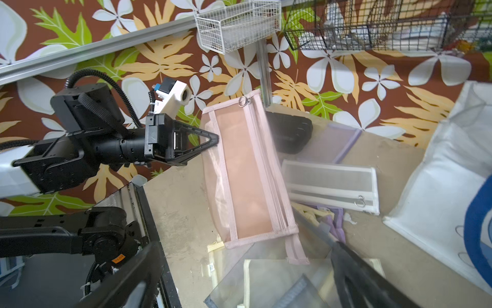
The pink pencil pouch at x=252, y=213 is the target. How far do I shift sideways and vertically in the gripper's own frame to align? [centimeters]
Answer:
0.9 centimeters right, 9.9 centimeters down
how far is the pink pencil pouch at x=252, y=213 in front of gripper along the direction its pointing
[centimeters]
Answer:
approximately 12.9 centimeters
